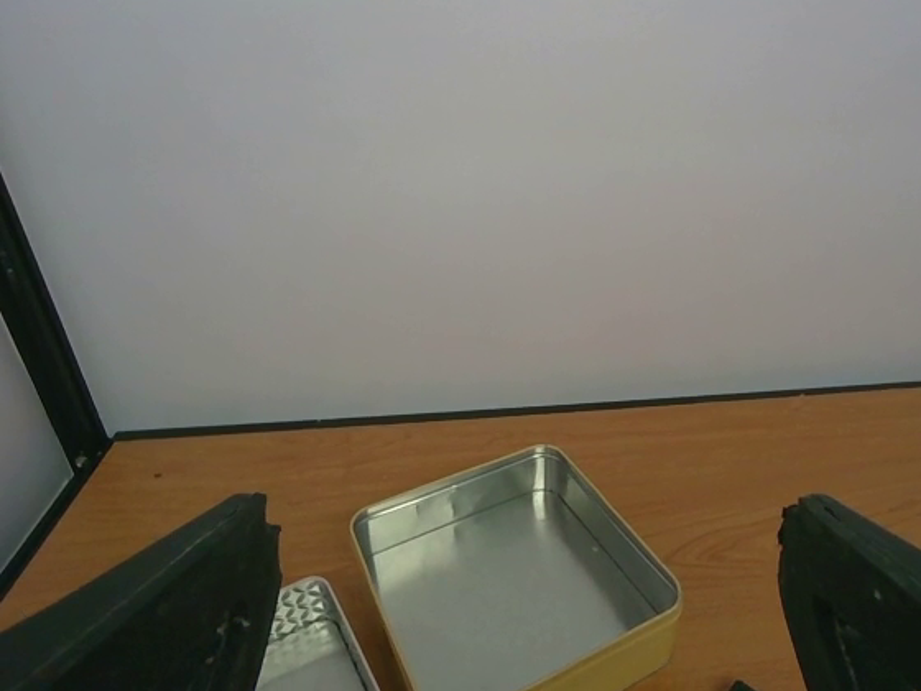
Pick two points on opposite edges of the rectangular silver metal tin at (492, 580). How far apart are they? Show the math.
Physical span ≈ 19.0 cm
Edge pixels: (386, 620), (630, 530)
Span in the image = √((630 - 386)² + (620 - 530)²) = 260 px
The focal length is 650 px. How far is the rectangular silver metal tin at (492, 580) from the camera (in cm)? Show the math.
Distance from the camera = focal length · physical span / span in the image = 650 · 19.0 / 260 = 47.5 cm
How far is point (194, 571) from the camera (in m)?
0.08
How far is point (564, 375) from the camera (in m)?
0.70
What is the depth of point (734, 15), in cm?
54.0
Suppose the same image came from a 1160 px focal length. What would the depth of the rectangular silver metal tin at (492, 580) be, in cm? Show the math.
Distance from the camera = focal length · physical span / span in the image = 1160 · 19.0 / 260 = 84.8 cm
